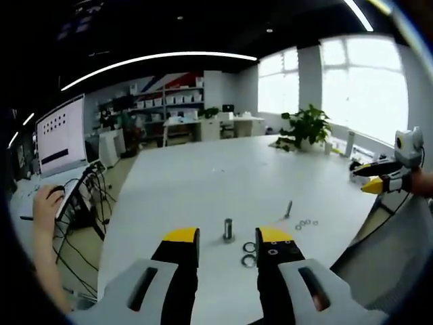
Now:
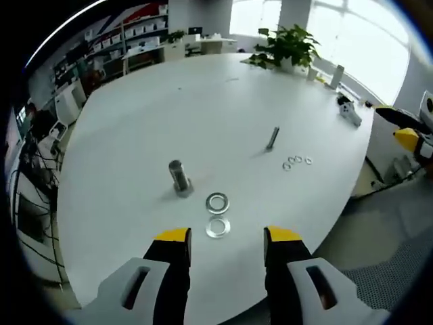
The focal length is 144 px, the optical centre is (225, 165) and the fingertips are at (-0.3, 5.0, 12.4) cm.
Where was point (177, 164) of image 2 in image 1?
[229, 221]
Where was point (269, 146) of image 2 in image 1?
[286, 215]
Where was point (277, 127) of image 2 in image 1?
[291, 200]
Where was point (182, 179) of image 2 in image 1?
[230, 231]
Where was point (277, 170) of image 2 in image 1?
[291, 230]
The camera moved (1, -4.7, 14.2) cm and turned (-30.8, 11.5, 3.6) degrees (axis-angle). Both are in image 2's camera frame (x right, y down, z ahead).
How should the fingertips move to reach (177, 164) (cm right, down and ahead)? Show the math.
In image 1: (229, 221)
Lens distortion: too large to triangulate
Estimated depth ~ 18.1 cm
Right of the camera ~ -6.3 cm
Down from the camera ~ 0.0 cm
From the fingertips = (right, down, depth) - fingertips = (-6.3, 0.0, 18.1) - (-0.3, 5.0, 12.4) = (-6.0, -5.0, 5.7) cm
Would the fingertips close on that exact spot? no
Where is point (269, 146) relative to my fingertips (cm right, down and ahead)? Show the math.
In image 1: (286, 215)
Lens distortion: too large to triangulate
Estimated depth ~ 29.0 cm
Right of the camera ~ 9.2 cm
Down from the camera ~ -3.9 cm
From the fingertips = (right, down, depth) - fingertips = (9.2, -3.9, 29.0) - (-0.3, 5.0, 12.4) = (9.5, -8.9, 16.6) cm
Would the fingertips close on that exact spot? no
